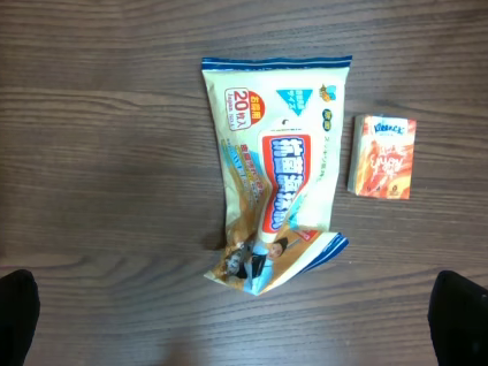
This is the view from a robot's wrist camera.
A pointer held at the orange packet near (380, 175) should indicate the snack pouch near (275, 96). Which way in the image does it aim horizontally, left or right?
left

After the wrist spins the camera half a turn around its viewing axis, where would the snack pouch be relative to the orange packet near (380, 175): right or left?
right

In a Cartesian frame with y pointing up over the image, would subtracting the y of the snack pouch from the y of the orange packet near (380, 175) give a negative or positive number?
negative

